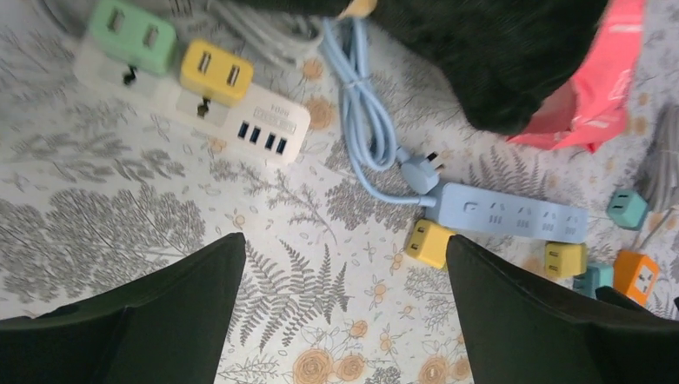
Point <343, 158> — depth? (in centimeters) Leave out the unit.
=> 34.9
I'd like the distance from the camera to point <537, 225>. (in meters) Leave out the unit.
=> 0.417
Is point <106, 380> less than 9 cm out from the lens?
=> Yes.
